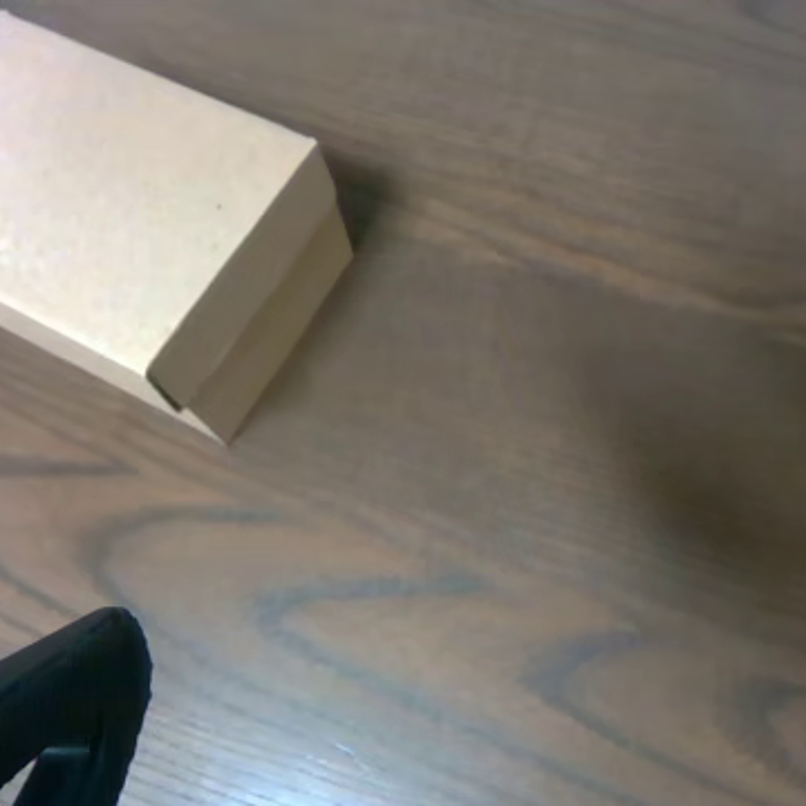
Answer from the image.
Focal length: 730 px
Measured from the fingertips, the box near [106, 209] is 30.3 cm away.
